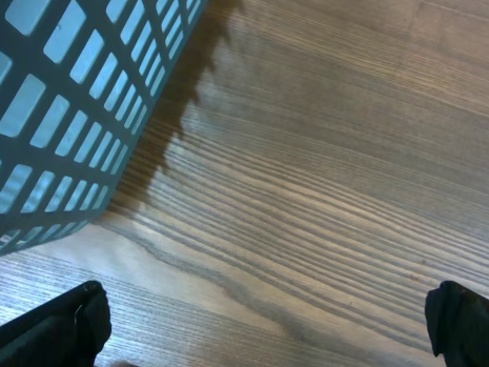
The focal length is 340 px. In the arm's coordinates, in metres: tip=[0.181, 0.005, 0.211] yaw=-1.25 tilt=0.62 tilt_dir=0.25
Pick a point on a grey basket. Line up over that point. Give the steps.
Grey basket: at (56, 56)
Where the gripper would land: (259, 253)
Error right in the image ≈ -0.093 m
Error up in the image ≈ 0.094 m
Image right, in the arm's axes = (cos(yaw), sin(yaw)) = (cos(-1.25), sin(-1.25)) = (0.315, -0.949)
Image up, in the arm's axes = (-sin(yaw), cos(yaw)) = (0.949, 0.315)
Move = error right * image right + error up * image up = -0.093 * (0.315, -0.949) + 0.094 * (0.949, 0.315) = (0.060, 0.118) m
Target = tip + move = (0.181, 0.005) + (0.060, 0.118) = (0.241, 0.123) m
Distance to move = sqrt(0.060^2 + 0.118^2) = 0.132 m
Lined up already (within 0.02 m)? 0.132 >= 0.02, so no
